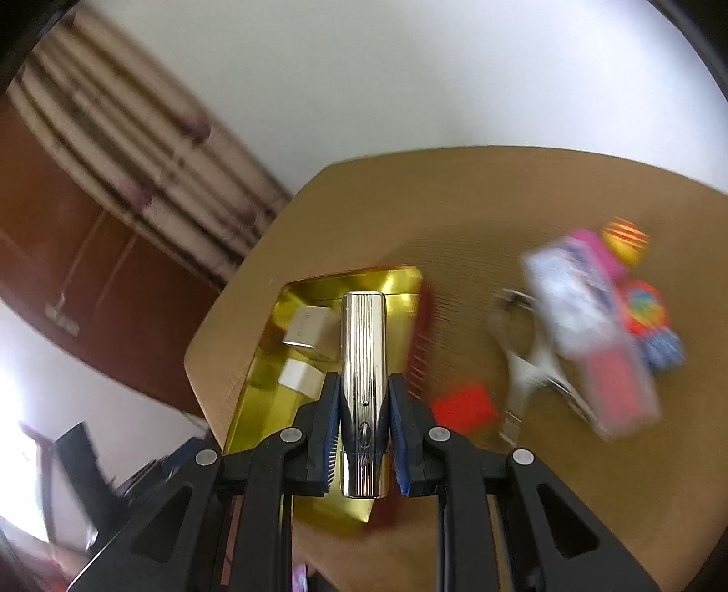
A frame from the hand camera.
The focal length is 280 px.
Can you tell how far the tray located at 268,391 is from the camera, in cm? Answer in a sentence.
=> The tray located at 268,391 appears at a camera distance of 32.3 cm.
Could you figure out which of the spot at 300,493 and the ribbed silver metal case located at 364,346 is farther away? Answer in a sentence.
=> Between the ribbed silver metal case located at 364,346 and the spot at 300,493, the one that lies farther from the camera is the ribbed silver metal case located at 364,346.
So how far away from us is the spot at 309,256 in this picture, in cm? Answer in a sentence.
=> From where the picture was taken, the spot at 309,256 is about 44.9 cm away.
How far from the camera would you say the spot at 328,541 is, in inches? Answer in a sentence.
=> From the lens, the spot at 328,541 is about 8.6 in away.
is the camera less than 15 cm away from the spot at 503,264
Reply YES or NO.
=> NO.
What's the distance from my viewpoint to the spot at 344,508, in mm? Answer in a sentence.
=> The estimated depth of the spot at 344,508 from the camera is 225 mm.
